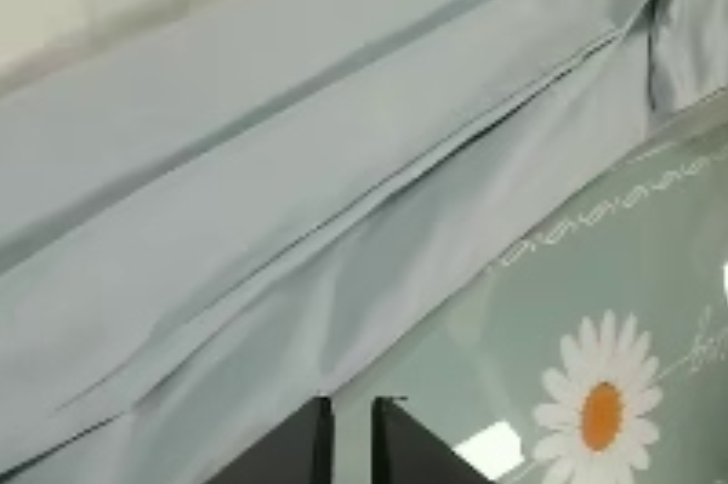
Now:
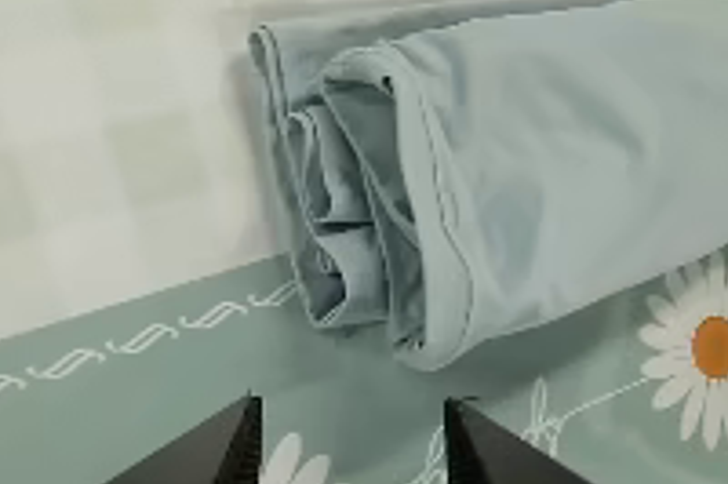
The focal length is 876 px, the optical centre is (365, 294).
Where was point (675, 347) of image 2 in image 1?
[569, 424]
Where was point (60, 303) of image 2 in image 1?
out of view
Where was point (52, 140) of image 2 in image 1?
out of view
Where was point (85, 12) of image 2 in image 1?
out of view
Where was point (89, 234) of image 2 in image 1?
out of view
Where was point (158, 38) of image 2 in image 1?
out of view
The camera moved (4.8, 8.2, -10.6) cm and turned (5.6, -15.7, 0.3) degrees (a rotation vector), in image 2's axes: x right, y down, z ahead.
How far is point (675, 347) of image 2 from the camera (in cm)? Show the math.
In image 1: (569, 424)
Lens distortion: small
Corrected for the turn = (569, 424) rotated by (-5.6, 15.7, -0.3) degrees = (856, 532)
Parallax in y = 532 - 347 = 185 px
Pixels from centre = 532 - 294 = 238 px
Depth = (focal length × move down - pixels from centre × move ahead) / parallax = (876 × 8.2 - 238 × (-10.6)) / 185 = (7183.2 - (-2522.8)) / 185 = 9706 / 185 = 52.5 cm
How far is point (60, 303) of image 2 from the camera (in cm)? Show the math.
In image 1: out of view, so can't triangulate
Depth by eye ≈ 37.8 cm
